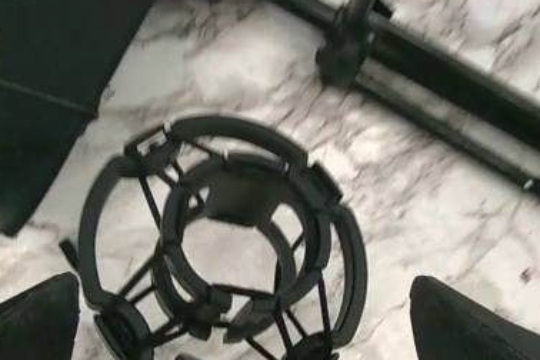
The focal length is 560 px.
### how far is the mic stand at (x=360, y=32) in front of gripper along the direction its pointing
Approximately 21.1 cm.

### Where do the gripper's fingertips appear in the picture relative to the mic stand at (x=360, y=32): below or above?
The gripper's fingertips appear below the mic stand at (x=360, y=32) in the picture.

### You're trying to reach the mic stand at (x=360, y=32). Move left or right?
Right, that's it.

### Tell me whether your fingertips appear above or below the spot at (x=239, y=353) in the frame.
The fingertips appear above the spot at (x=239, y=353) in the frame.

